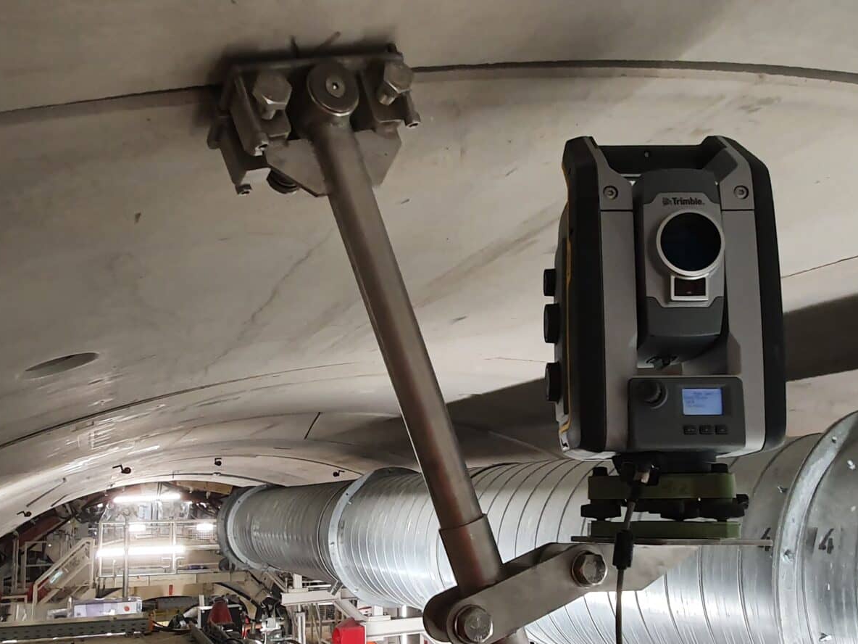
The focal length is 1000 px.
Q1. What's the distance from my viewpoint to the spot at pixel column 495, row 629?
A: 195.0 cm
B: 48.6 cm
C: 97.4 cm
A1. C

Q2. Determine the distance from the steel pipe @ column 417, row 385 to the steel mounting bracket @ column 287, row 106.
A: 11.3 cm
B: 29.1 cm
C: 18.2 cm
A2. B

Q3. How far back from the lens is the steel pipe @ column 417, row 385?
A: 338.7 cm
B: 181.9 cm
C: 97.7 cm
D: 52.5 cm
A3. C

Q4. In this picture, how far from the camera is the steel mounting bracket?
A: 95.5 cm
B: 37.3 cm
C: 59.7 cm
D: 152.8 cm
A4. A

Q5. What is the distance between the spot at pixel column 610, row 280 and the spot at pixel column 495, row 629, measured point to point?
A: 16.9 cm
B: 35.3 cm
A5. B

Q6. How much distance separates the camera from the spot at pixel column 610, row 280?
A: 95.3 cm
B: 56.5 cm
C: 33.5 cm
A6. A

